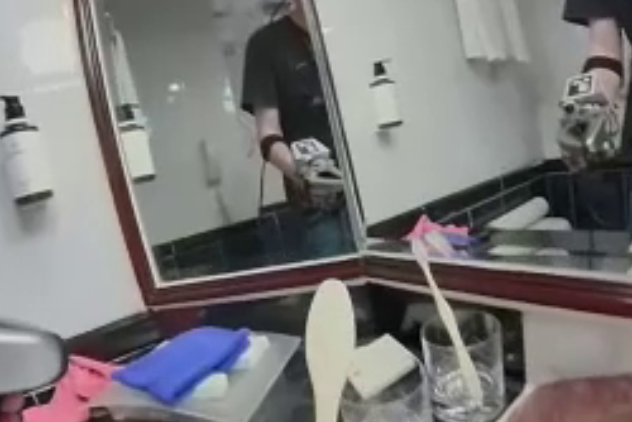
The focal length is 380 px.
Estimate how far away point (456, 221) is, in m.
1.163
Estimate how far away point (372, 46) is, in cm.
91.5
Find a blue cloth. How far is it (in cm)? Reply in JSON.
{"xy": [203, 352], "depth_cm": 47.2}
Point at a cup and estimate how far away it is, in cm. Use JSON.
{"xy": [456, 405], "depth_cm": 34.7}
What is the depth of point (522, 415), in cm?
30.4
